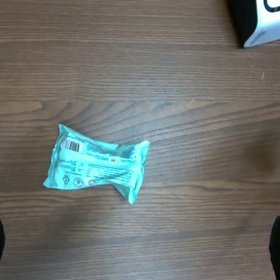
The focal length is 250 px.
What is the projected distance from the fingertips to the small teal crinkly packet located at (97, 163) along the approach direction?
About 8.3 in along the axis.
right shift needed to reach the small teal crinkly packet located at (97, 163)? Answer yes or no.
No
